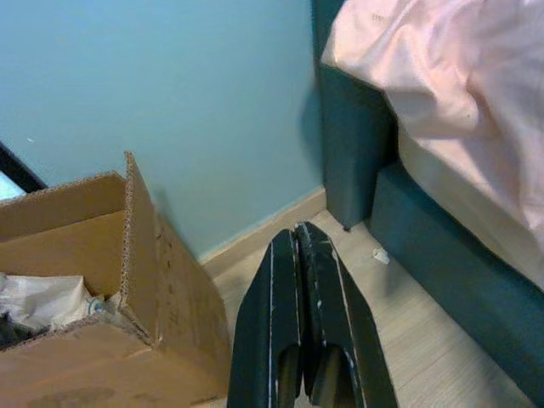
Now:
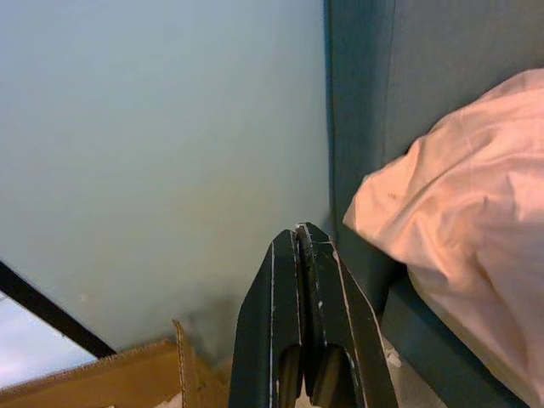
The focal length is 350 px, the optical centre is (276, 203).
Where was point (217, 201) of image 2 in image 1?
[179, 36]
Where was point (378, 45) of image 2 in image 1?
out of view
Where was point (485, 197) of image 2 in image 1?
out of view
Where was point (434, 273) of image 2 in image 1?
[421, 96]
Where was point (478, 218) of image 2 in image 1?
[476, 20]
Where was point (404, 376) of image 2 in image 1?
[392, 274]
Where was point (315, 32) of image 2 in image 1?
out of view
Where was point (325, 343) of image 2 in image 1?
on the gripper
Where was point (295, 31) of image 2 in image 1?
out of view
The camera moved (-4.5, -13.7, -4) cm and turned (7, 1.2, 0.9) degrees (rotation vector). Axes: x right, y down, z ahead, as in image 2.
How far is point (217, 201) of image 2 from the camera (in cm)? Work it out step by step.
Match in image 1: (179, 36)
Lens distortion: small
With the camera's turn undone = (179, 36) rotated by (-7, -1.2, -0.9) degrees = (174, 87)
Disparity in y = 87 − 201 = -114 px
Pixels from centre = 87 − 203 = -116 px
Depth = (focal length × move down − pixels from centre × move ahead) ÷ disparity = (350 × (-13.7) − (-116) × (-4)) ÷ (-114) = (-4795 − 464) ÷ (-114) = -5259 ÷ (-114) = 46.1 cm
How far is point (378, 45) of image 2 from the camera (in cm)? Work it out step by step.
Match in image 1: out of view, so can't triangulate
Estimated depth ≈ 32.8 cm
